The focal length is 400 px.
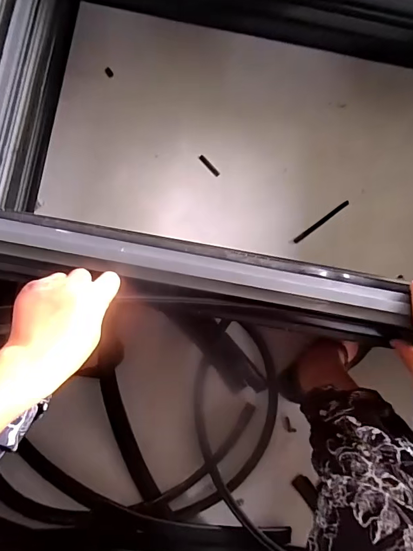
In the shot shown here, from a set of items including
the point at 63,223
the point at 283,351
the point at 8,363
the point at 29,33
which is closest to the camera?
the point at 8,363

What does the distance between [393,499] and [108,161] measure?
754mm

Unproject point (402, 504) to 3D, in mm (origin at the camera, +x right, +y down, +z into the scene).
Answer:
(175, 204, 358)

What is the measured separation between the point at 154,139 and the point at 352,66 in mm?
457

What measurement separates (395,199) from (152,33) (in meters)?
0.62

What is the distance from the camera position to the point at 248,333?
80.4cm

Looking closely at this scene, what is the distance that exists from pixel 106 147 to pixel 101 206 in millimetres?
127

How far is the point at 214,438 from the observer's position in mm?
762

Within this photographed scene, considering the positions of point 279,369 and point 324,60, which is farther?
point 324,60

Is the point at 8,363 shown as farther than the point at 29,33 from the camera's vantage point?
No

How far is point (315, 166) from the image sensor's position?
2.855ft

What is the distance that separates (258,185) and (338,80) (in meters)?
0.30

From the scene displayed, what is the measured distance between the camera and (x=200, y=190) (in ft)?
2.81

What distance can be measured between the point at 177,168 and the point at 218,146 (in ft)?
0.33

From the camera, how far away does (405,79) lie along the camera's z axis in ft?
2.77

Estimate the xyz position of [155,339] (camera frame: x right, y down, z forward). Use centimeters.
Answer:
(-11.1, 13.8, 87.7)

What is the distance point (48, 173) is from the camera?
31.85 inches

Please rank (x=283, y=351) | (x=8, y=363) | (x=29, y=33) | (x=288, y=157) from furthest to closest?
1. (x=288, y=157)
2. (x=283, y=351)
3. (x=29, y=33)
4. (x=8, y=363)

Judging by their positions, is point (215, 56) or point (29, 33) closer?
point (29, 33)

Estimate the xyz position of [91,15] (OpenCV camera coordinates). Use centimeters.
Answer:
(-23.9, -53.7, 83.3)

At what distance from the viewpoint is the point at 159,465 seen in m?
0.83

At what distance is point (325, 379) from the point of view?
0.67 meters

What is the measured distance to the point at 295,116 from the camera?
2.935 feet
